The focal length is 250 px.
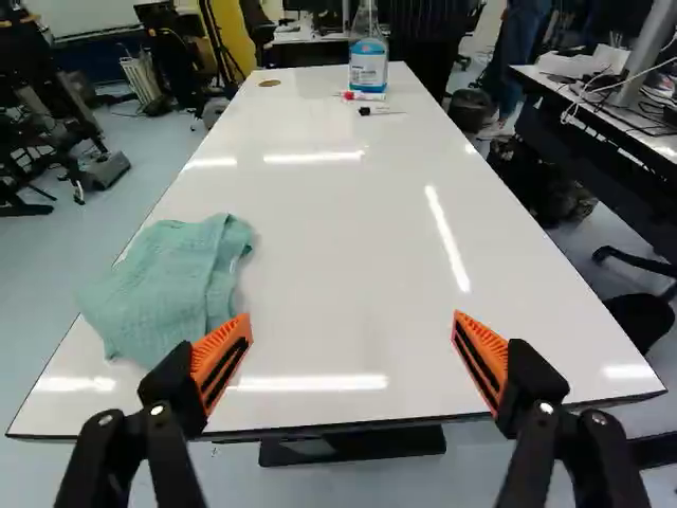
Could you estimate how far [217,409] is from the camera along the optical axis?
0.201 meters

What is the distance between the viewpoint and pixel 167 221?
13.37 inches

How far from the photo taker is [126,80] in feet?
12.268

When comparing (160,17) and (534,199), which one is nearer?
(534,199)

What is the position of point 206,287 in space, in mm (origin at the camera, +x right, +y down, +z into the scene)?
(-140, 23, 249)

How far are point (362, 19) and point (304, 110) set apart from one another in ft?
0.844

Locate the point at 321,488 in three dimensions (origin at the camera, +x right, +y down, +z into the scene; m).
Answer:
(-0.084, 0.684, 0.760)

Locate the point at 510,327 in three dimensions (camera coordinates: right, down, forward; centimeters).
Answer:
(15.3, 6.0, 23.8)

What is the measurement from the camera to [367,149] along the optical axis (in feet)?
1.664

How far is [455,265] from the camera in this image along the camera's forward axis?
0.293 m

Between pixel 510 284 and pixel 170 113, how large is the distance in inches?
153.70

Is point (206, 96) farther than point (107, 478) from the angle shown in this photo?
Yes

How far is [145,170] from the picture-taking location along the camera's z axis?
205.2 cm

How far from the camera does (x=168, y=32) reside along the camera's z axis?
7.435ft

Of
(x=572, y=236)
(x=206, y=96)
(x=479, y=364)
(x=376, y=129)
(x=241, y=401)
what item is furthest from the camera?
(x=206, y=96)

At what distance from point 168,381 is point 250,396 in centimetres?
10.7

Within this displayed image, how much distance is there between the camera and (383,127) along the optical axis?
580mm

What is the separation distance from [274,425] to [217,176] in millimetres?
409

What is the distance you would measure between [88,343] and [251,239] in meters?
0.190

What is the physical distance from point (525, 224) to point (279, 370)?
1.160 feet

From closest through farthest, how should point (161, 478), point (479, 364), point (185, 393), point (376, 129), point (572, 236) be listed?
point (161, 478), point (185, 393), point (479, 364), point (376, 129), point (572, 236)

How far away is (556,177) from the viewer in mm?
1329

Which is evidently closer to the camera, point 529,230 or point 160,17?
point 529,230
